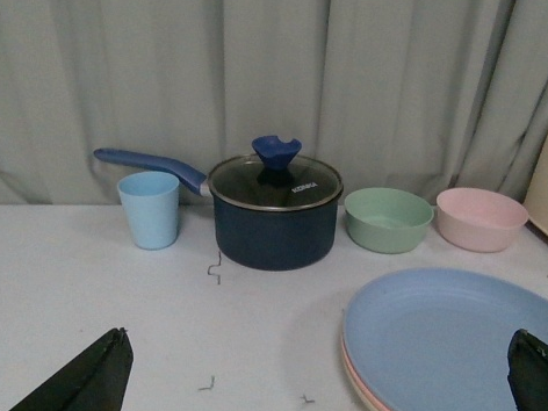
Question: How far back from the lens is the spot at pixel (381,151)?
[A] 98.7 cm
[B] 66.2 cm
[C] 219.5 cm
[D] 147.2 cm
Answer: B

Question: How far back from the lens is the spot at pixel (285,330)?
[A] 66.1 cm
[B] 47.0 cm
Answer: B

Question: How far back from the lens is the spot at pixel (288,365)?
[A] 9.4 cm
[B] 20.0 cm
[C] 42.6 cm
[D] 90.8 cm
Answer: C

